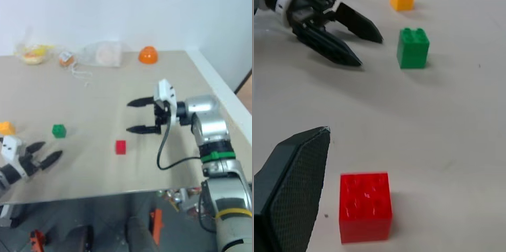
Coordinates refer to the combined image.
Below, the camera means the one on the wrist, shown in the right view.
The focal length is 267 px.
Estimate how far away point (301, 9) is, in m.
0.307
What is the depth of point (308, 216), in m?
0.077
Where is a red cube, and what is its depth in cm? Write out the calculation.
Location: (365, 206)
Endpoints: (364, 173), (366, 242)
Span in the image = sqrt((366 - 364)^2 + (242 - 173)^2) = 69 px
True span ≈ 4.4 cm
Distance from the camera = focal length * true span / span in the image = 267 * 4.4 / 69 = 17.0 cm
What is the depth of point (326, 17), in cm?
33.7
